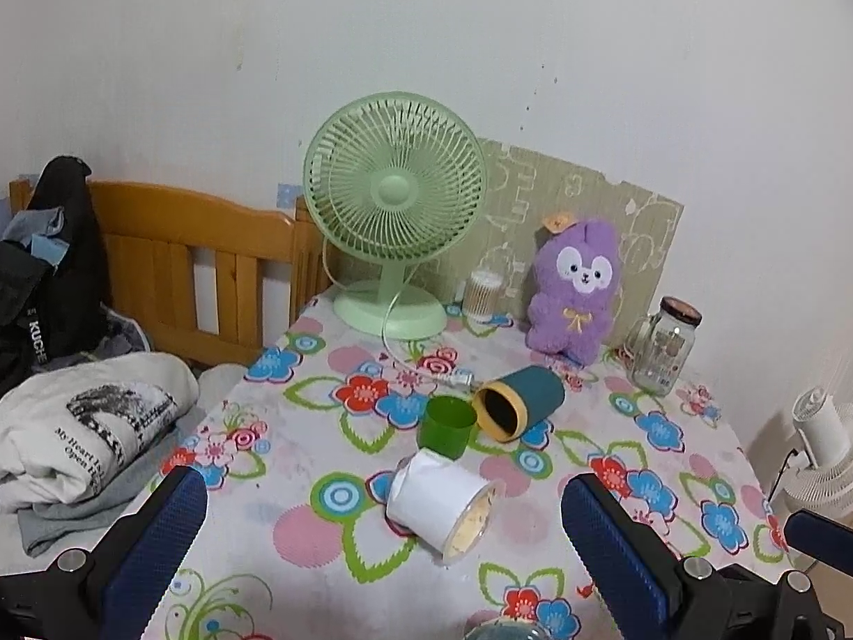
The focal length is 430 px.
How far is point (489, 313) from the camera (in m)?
0.691
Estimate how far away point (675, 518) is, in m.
0.358
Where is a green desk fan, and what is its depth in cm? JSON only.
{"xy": [394, 170], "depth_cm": 45.2}
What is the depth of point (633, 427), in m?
0.495
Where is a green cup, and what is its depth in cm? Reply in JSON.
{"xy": [448, 422], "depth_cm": 42.4}
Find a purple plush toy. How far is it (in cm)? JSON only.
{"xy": [576, 268], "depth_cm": 58.8}
